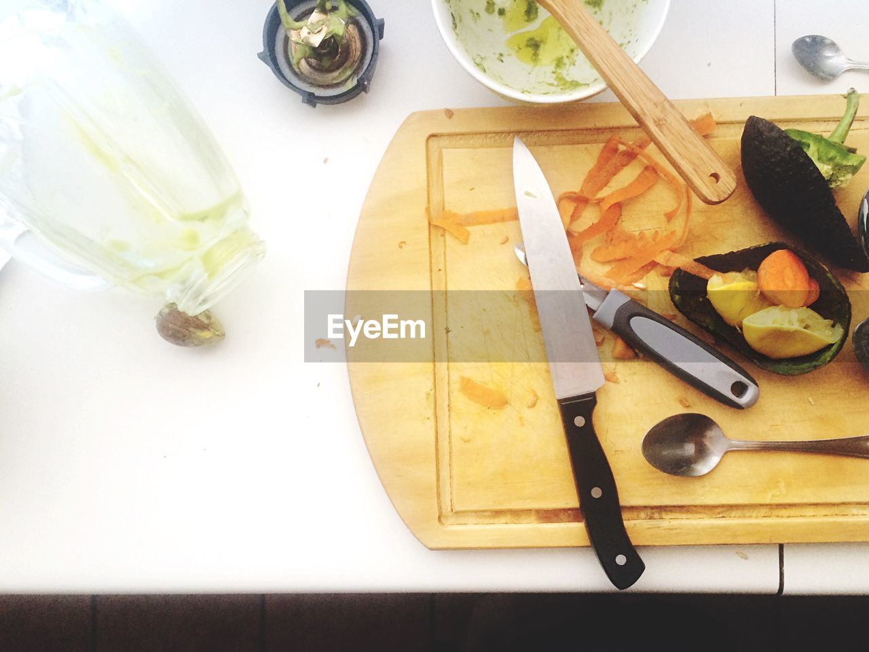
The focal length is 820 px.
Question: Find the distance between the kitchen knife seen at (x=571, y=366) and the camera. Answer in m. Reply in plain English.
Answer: The kitchen knife seen at (x=571, y=366) appears at a camera distance of 0.530 m.

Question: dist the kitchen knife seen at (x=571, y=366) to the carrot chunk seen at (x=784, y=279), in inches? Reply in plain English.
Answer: The straight-line distance between the kitchen knife seen at (x=571, y=366) and the carrot chunk seen at (x=784, y=279) is 5.5 in.

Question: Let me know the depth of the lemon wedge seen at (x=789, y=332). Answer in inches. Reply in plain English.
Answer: Seen from the camera, the lemon wedge seen at (x=789, y=332) lies at a depth of 19.5 in.

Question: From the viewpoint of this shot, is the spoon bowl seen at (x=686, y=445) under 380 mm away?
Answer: no

